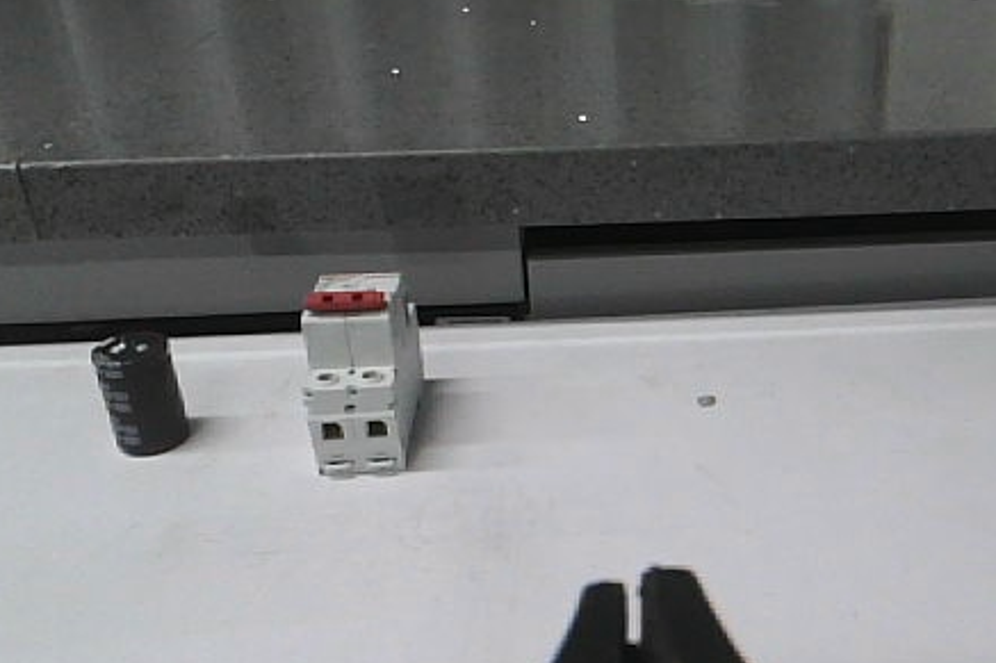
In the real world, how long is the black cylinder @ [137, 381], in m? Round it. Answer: 0.05 m.
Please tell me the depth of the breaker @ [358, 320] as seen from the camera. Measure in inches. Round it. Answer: 18 in.
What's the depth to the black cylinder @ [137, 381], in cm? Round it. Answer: 47 cm.
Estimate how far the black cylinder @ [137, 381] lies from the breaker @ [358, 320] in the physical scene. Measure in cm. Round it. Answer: 10 cm.
